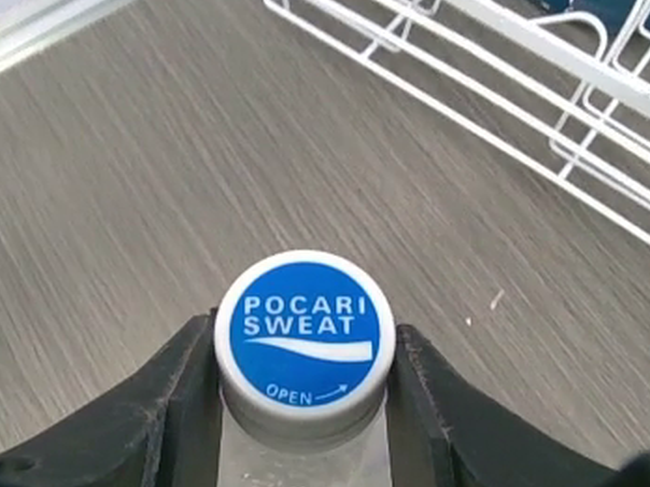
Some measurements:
depth of the surface at (x=286, y=170)
(A) 23.6 inches
(B) 14.4 inches
(B) 14.4 inches

What depth does the camera see the surface at (x=155, y=344) at?
(A) 46.1 inches
(B) 13.2 inches
(C) 7.0 inches
(D) 24.7 inches
(B) 13.2 inches

Find out if the surface at (x=124, y=153) is farther than 9.1 inches from the camera
(A) Yes
(B) No
(A) Yes

distance from camera to the surface at (x=649, y=321)?
(A) 29.8 inches
(B) 20.0 inches
(C) 13.4 inches
(C) 13.4 inches

Given 7 inches, is the surface at (x=645, y=247) nearer the camera than that?
(A) Yes
(B) No
(B) No

